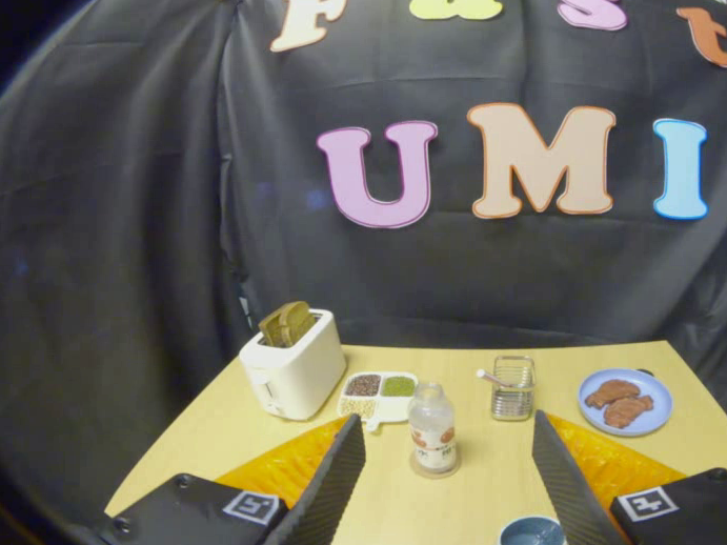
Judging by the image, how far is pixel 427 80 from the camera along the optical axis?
0.694 m

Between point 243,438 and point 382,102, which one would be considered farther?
point 382,102

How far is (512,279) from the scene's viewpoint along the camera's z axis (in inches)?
31.03

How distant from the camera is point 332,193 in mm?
870

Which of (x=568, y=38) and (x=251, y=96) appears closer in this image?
(x=568, y=38)

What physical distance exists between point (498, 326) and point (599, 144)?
1.951 feet

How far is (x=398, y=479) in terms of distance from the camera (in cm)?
42.6

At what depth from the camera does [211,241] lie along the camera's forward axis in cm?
98.1

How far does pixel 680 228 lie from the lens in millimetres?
590

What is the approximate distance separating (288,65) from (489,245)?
2.626ft

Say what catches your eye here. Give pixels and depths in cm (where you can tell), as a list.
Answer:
- thin round coaster (436, 470): 41.6 cm
- white toaster (293, 375): 55.4 cm
- clear glass holder (512, 387)
- small white cup (530, 540): 23.7 cm

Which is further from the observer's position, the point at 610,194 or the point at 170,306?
the point at 170,306

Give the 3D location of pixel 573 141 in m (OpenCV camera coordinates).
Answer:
(0.459, -0.362, 0.633)

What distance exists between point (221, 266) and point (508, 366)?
864 millimetres

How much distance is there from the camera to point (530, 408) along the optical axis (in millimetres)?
496

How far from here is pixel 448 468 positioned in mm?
418

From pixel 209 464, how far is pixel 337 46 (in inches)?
42.99

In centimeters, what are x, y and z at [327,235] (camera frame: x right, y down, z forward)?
(-9.8, -11.3, 91.4)
